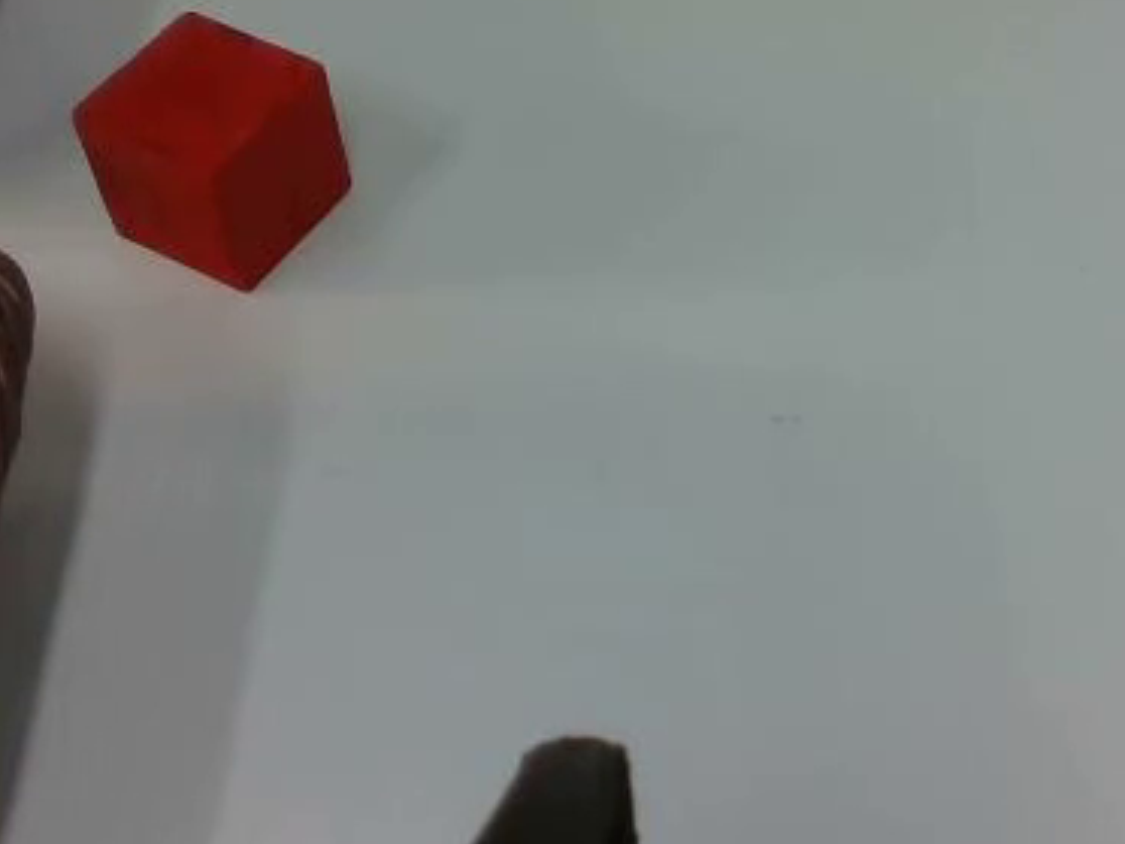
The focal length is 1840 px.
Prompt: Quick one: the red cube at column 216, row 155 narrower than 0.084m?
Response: Yep

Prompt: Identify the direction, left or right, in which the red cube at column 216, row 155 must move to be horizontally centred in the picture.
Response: right

